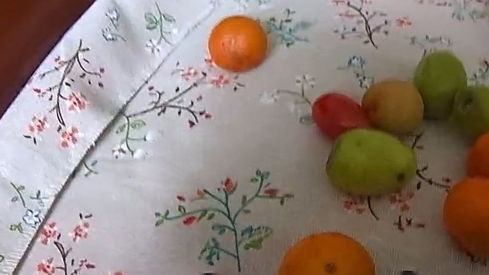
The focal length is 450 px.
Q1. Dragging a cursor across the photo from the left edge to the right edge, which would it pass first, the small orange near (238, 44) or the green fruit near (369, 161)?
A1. the small orange

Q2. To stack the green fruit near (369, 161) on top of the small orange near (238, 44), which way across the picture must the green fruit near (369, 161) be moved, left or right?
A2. left

